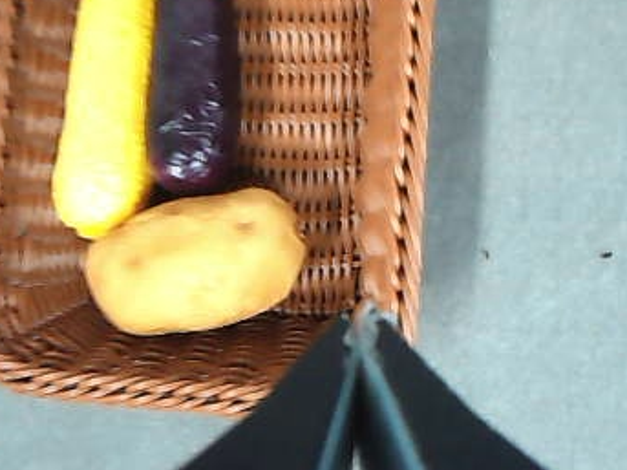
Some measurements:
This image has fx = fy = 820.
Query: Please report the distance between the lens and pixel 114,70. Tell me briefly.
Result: The distance from the camera to pixel 114,70 is 35.4 cm.
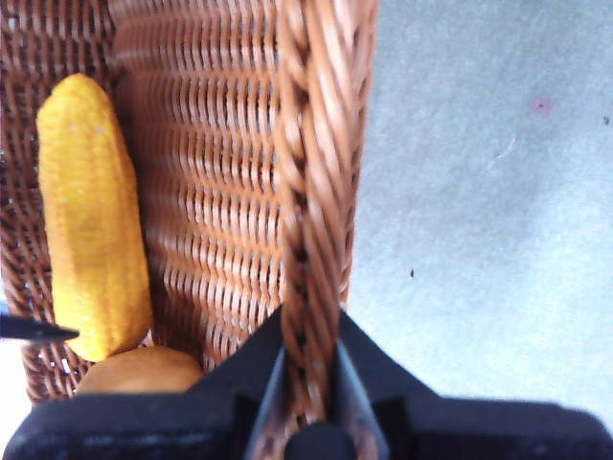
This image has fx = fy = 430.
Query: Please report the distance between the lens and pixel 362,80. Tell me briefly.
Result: The distance from the camera to pixel 362,80 is 9.4 cm.
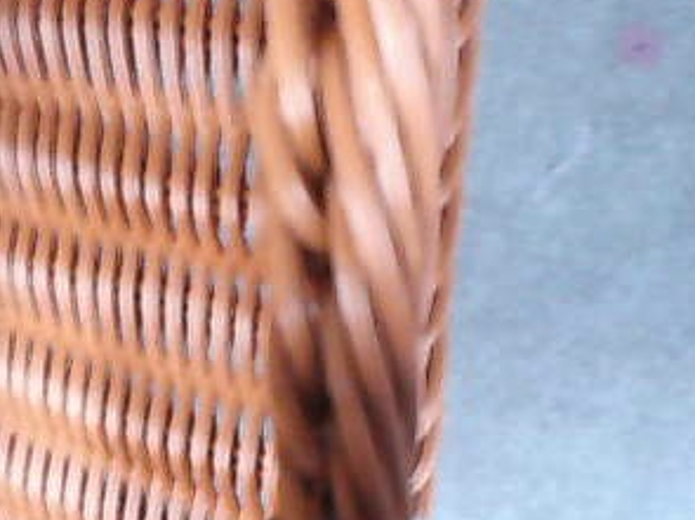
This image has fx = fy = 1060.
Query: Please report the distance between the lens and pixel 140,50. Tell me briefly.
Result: The distance from the camera to pixel 140,50 is 18.8 cm.
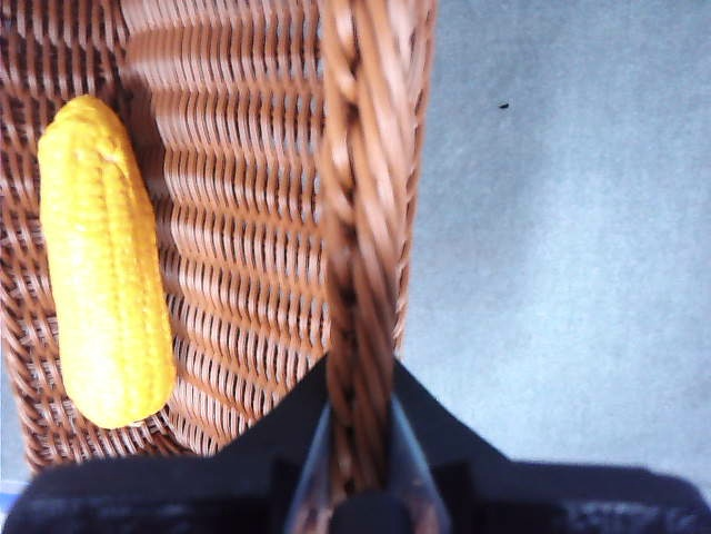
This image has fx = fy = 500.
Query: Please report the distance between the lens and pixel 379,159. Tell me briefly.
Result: The distance from the camera to pixel 379,159 is 9.2 cm.
